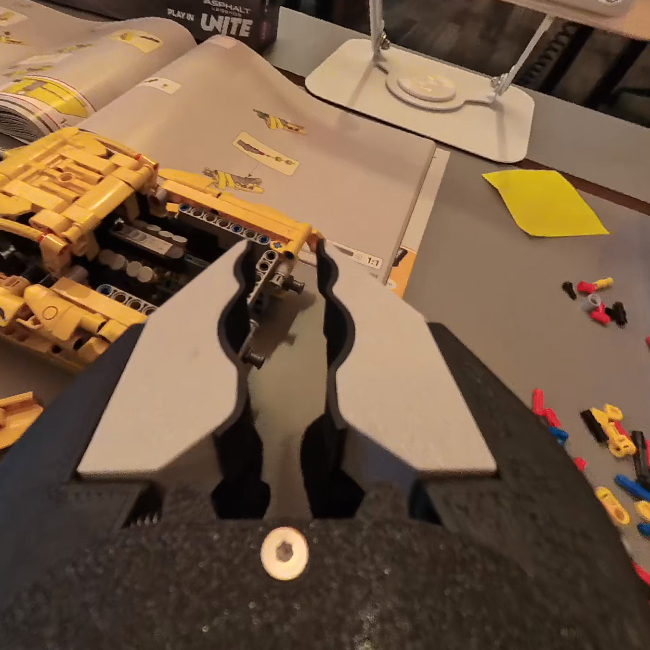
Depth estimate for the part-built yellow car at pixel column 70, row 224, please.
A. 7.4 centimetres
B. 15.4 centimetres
B
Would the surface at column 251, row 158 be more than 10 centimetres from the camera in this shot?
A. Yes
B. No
A
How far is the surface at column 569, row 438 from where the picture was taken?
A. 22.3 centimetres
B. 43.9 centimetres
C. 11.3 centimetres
A
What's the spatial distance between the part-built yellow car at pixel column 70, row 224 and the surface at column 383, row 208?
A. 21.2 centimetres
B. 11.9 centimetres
A
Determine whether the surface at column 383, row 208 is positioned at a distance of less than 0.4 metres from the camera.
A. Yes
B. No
A
